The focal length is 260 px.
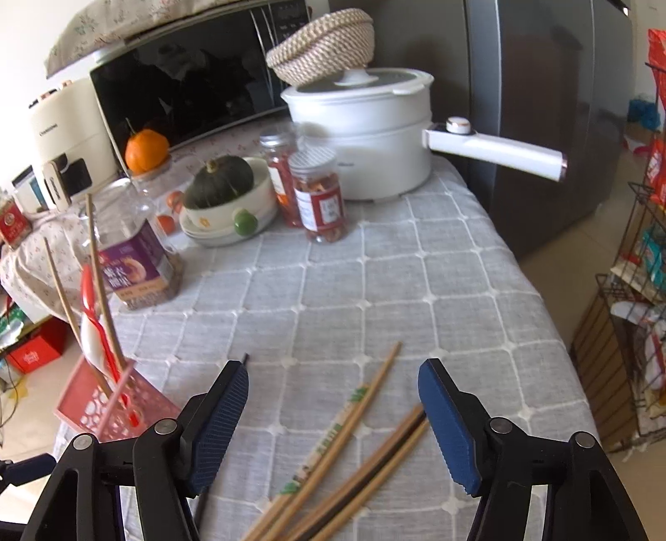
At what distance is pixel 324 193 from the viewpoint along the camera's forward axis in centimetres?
36.5

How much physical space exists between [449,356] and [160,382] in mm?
311

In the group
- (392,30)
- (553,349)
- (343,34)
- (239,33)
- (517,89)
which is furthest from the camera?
(392,30)

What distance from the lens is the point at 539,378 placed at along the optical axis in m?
0.230

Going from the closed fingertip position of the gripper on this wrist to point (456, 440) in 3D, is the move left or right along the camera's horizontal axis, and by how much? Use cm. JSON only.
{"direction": "right", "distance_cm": 3.4}

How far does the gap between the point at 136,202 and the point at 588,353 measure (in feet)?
2.576

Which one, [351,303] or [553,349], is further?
[351,303]

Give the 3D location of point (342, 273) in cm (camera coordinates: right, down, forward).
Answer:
(1.0, -0.8, 37.7)

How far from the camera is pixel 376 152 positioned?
15.85 inches

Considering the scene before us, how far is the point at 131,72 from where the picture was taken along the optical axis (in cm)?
38.8

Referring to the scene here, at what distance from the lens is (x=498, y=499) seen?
4.8 centimetres

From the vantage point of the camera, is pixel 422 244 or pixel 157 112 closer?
pixel 422 244

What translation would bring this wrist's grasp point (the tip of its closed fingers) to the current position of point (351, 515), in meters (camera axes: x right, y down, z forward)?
(0.012, 0.142, 0.053)

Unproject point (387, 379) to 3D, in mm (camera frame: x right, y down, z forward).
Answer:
(48, 91, 268)

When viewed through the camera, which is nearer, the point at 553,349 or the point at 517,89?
the point at 553,349

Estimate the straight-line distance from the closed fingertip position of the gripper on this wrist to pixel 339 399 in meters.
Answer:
0.150

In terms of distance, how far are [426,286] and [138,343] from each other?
0.371 meters

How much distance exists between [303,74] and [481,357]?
0.437 m

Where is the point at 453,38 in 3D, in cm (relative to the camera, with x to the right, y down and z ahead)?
(21.5, -43.6, 39.6)

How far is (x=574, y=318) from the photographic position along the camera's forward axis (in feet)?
1.907

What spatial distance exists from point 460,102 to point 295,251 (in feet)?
1.383

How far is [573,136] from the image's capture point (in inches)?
21.28

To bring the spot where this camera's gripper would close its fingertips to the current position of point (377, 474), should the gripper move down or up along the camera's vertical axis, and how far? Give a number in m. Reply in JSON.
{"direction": "down", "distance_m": 0.115}

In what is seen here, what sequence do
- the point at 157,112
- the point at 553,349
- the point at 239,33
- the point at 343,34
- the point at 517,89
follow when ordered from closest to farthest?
1. the point at 553,349
2. the point at 343,34
3. the point at 517,89
4. the point at 239,33
5. the point at 157,112

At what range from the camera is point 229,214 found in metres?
0.407

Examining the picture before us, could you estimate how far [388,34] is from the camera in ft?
1.750

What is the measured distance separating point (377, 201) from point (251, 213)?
0.198 m
